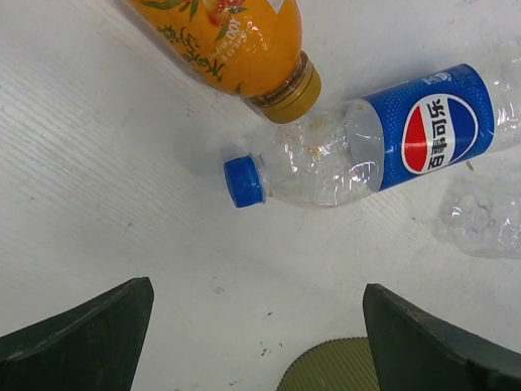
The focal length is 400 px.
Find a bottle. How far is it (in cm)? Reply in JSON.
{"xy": [348, 151], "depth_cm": 23.5}
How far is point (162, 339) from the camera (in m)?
0.314
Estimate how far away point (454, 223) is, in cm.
32.4
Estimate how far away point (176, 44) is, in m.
0.181
